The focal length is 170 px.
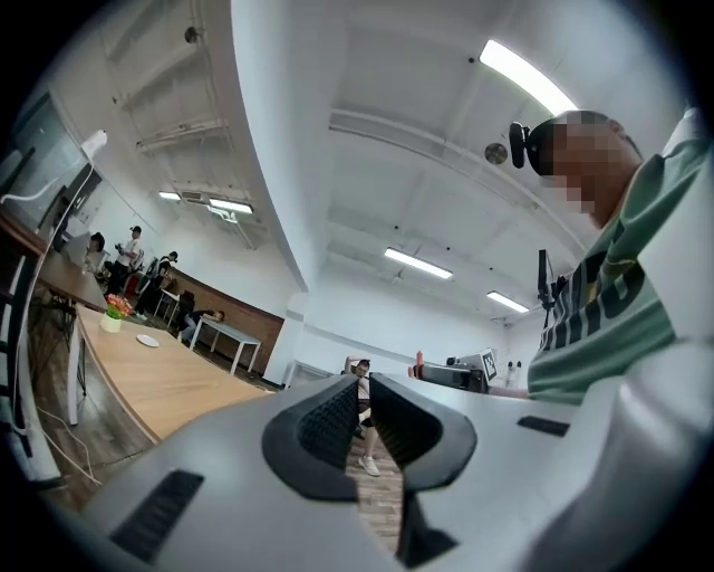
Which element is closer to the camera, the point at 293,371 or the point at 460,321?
the point at 293,371

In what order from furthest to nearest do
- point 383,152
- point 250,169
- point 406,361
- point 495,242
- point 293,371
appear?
point 406,361 > point 293,371 > point 495,242 > point 383,152 > point 250,169

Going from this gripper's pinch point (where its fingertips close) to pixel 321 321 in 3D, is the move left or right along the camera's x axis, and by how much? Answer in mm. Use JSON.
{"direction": "left", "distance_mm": 870}

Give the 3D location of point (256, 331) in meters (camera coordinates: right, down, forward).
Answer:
(-2.455, 0.998, 3.542)

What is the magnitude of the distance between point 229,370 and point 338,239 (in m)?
3.59

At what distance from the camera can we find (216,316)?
297.7 centimetres

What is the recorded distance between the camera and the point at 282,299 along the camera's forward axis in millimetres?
3756

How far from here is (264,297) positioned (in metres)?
3.70

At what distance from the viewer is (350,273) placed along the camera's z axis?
409.6 centimetres

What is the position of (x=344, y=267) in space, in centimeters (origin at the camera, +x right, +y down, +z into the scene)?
(-39.7, -52.8, 411.8)

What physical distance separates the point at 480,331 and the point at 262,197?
216.35 inches

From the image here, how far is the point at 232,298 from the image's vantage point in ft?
11.86

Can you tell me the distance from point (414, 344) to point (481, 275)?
7.181ft

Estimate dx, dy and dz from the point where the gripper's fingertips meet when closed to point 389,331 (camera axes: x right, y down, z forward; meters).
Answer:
(0.682, 0.932, 3.706)

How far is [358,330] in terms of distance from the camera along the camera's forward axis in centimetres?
373.8

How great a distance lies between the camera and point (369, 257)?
3.80 metres

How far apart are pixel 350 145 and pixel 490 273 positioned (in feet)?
11.45

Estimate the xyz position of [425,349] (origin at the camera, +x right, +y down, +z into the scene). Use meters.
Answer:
(1.580, 1.457, 3.797)

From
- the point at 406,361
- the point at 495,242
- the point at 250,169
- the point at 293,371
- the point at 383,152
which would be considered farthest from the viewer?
the point at 406,361

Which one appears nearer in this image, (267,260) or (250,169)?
(250,169)

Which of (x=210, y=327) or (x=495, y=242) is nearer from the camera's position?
(x=495, y=242)

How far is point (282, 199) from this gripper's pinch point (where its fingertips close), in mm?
1835

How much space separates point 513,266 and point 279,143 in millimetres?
4160

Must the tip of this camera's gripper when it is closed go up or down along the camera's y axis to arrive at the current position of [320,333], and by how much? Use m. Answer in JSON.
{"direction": "down", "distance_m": 0.940}

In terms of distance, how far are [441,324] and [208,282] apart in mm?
6193

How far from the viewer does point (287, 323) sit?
3.50 metres

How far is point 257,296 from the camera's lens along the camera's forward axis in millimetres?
3682
